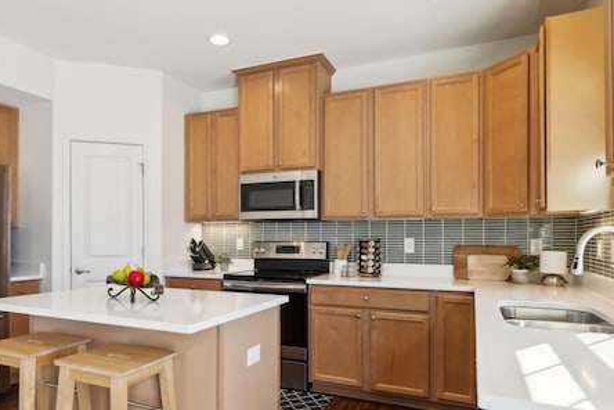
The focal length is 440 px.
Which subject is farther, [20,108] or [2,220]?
[20,108]

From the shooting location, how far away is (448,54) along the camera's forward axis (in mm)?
3698

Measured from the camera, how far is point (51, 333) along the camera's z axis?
1971 mm

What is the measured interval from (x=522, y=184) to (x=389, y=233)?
108 cm

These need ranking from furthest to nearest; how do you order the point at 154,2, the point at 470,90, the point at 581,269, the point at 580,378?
1. the point at 470,90
2. the point at 154,2
3. the point at 581,269
4. the point at 580,378

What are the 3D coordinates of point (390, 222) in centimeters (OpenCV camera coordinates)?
(68, 15, 376)

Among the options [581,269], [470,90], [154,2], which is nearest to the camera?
[581,269]

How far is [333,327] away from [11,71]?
3075 millimetres

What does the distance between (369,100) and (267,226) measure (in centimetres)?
144

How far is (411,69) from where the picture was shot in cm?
378

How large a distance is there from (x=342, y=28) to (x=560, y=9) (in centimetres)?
136

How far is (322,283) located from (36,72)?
2.79 metres

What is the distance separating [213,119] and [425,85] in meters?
1.89

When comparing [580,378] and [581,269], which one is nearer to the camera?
[580,378]

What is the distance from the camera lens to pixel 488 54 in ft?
11.8

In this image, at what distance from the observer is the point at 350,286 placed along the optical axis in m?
3.19

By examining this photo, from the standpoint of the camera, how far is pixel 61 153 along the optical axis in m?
3.50

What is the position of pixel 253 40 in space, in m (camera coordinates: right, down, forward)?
(-0.41, -1.22, 3.37)

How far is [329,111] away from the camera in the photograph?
12.1 ft

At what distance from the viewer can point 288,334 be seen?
10.9ft

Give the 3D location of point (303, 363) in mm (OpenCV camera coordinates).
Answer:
(-33, 1211, 3280)

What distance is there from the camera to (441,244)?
362cm

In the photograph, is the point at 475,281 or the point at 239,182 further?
the point at 239,182
